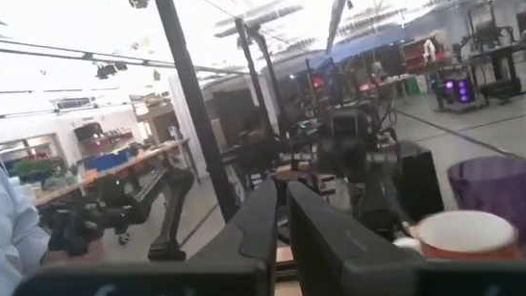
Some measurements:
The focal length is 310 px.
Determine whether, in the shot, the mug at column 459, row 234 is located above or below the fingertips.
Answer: below
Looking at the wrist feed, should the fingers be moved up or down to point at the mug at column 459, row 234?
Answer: down
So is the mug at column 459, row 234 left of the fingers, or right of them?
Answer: right
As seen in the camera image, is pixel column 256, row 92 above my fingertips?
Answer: yes
